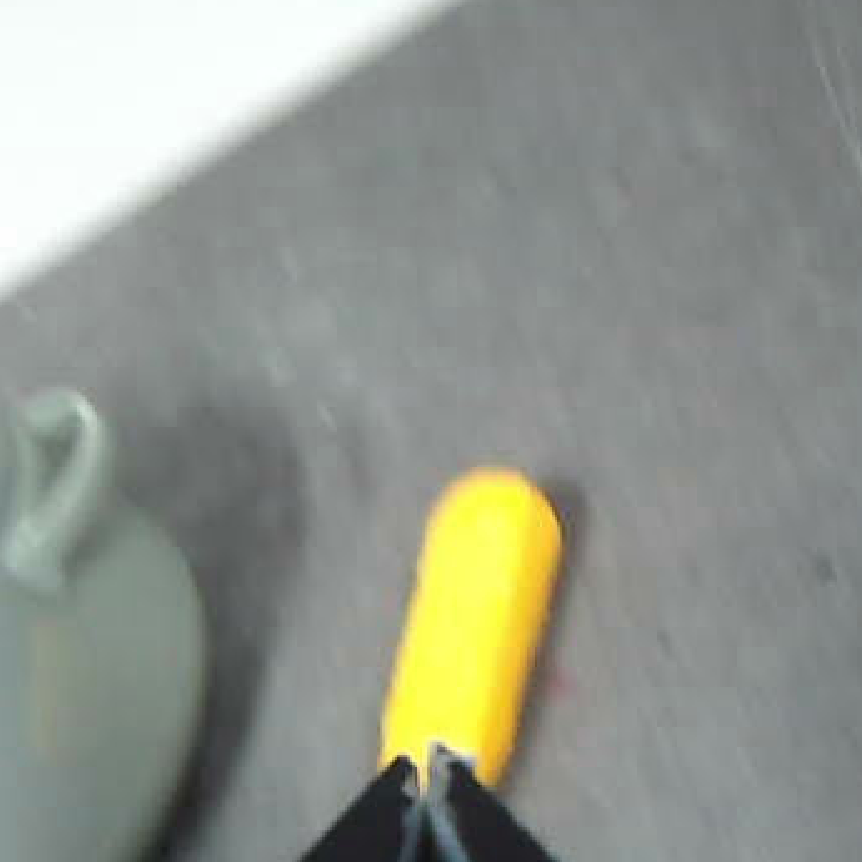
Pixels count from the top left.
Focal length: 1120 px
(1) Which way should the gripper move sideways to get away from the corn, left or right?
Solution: Left
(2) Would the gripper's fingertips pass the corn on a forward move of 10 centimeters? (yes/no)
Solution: No
